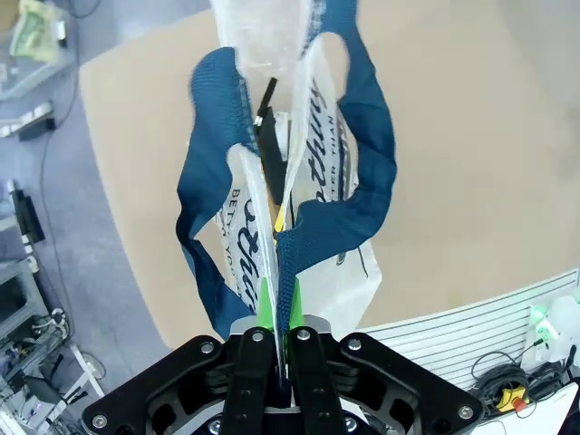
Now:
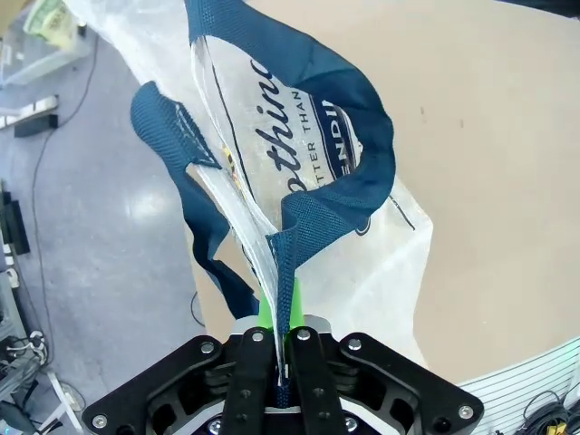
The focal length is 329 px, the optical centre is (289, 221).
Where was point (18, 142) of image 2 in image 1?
[23, 146]
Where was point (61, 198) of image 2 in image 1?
[66, 190]
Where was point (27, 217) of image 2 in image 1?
[39, 209]
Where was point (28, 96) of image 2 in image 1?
[27, 105]
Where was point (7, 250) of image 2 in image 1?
[26, 240]
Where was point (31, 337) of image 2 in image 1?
[52, 314]
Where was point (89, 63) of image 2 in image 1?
[74, 70]
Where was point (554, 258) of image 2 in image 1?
[427, 217]
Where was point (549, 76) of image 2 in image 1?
[403, 39]
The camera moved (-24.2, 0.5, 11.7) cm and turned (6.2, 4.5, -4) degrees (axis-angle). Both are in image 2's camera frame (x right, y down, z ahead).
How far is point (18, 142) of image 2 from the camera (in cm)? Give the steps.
Same point in image 1: (23, 146)
Lens distortion: too large to triangulate
Estimated depth ≈ 126.0 cm
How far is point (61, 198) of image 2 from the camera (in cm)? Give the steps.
Same point in image 1: (66, 190)
Lens distortion: too large to triangulate
Estimated depth ≈ 131.3 cm
